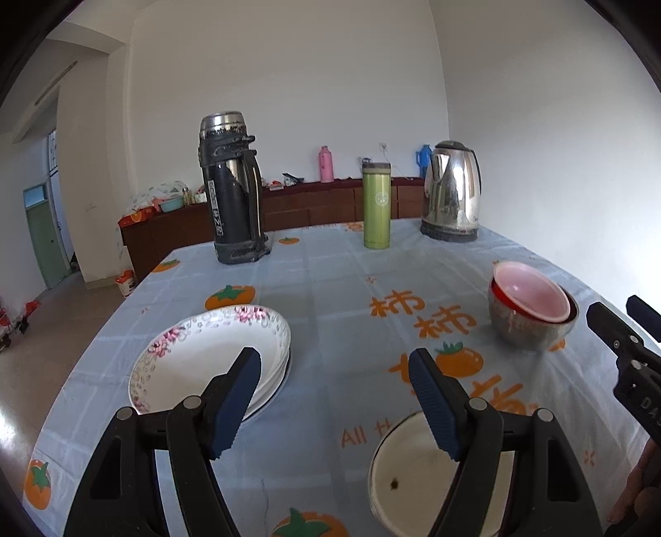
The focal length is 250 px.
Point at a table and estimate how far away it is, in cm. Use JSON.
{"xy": [322, 289], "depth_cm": 40.1}
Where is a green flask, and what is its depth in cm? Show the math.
Location: (377, 207)
Endpoints: (362, 204), (390, 204)
Apparent span = 390 - 362 = 28 px
Actual span ≈ 5.8 cm
Distance from the camera = focal length · actual span / apparent span = 250 · 5.8 / 28 = 51.8 cm
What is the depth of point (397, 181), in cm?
225.8
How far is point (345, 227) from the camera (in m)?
0.700
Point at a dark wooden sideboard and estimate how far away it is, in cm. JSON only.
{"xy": [314, 207], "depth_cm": 216.0}
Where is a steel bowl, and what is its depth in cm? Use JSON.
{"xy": [525, 331], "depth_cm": 20.4}
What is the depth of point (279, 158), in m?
2.251
